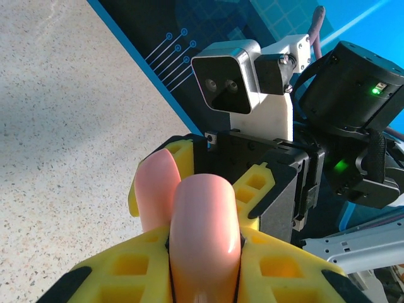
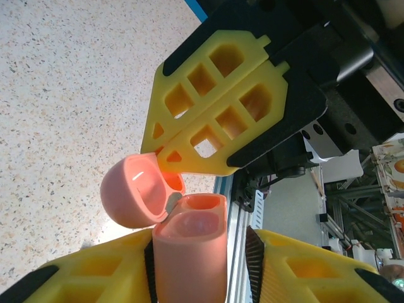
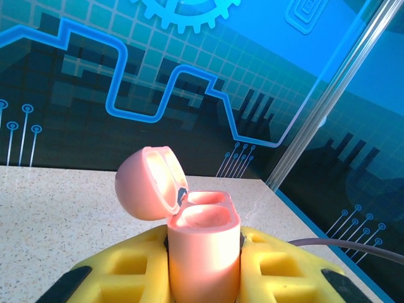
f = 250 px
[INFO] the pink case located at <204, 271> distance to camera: 2.5 inches
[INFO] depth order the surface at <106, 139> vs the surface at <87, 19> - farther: the surface at <106, 139>
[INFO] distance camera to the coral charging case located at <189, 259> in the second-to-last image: 2.5 inches
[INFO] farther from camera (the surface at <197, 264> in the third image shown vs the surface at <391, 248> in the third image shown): the surface at <391, 248> in the third image shown
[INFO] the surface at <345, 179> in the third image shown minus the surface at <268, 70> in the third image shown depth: 4.0 inches
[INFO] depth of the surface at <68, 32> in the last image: 16.2 inches
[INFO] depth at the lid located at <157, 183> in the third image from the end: 3.5 inches
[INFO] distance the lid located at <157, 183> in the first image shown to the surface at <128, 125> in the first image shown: 16.2 inches
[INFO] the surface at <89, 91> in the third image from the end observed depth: 17.2 inches
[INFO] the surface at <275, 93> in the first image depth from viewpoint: 6.1 inches
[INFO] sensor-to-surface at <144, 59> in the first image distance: 26.9 inches
